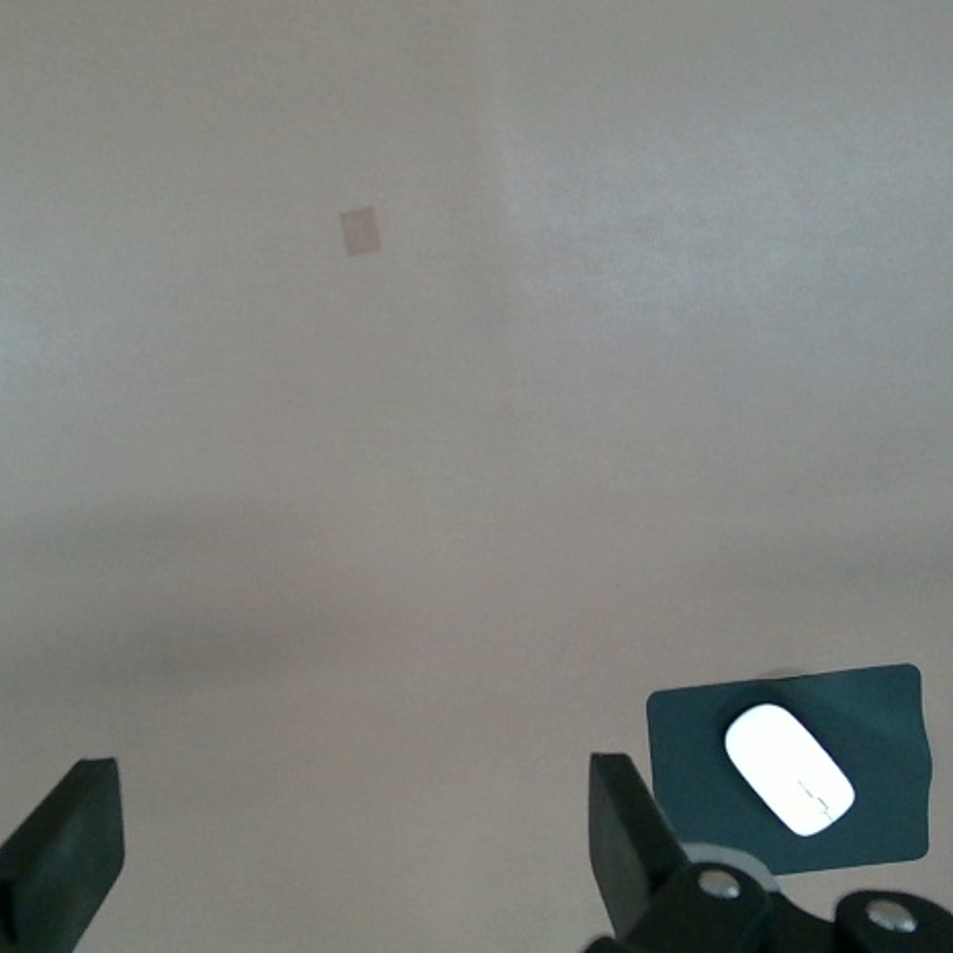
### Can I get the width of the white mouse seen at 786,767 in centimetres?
About 5.5 cm across.

